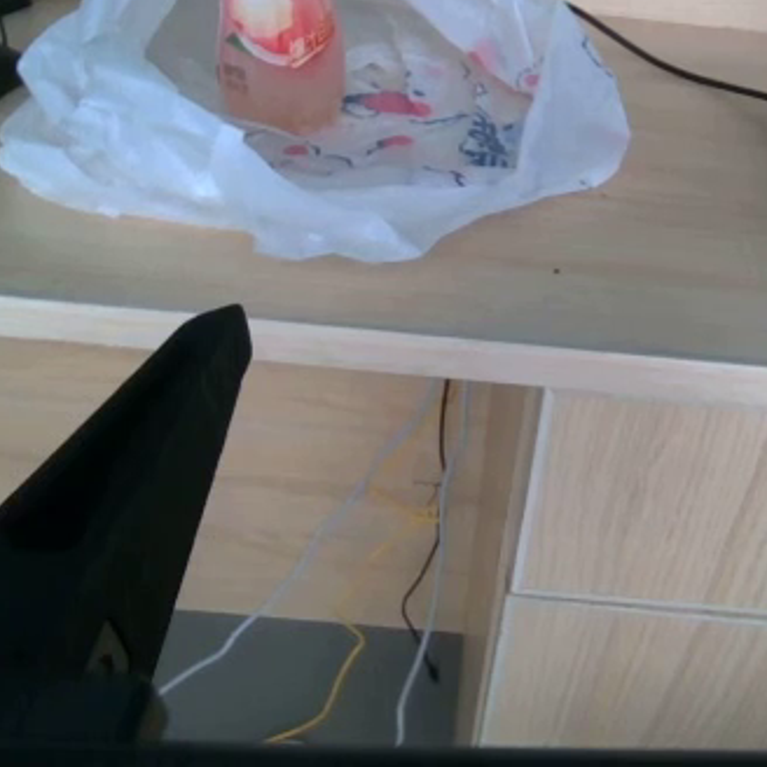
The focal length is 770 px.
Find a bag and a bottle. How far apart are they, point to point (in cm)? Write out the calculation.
Bag: at (482, 127), depth ≈ 38.9 cm
Bottle: at (279, 31), depth ≈ 38.0 cm
Difference in the image plane ≈ 11.1 cm
Depth difference = 38.9 - 38.0 = 0.9 cm
Total distance = √(difference in the image plane² + depth difference²) = √(11.1² + 0.9²) = 11.1 cm
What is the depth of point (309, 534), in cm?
105.7
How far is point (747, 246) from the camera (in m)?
0.345
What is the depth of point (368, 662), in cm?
110.8
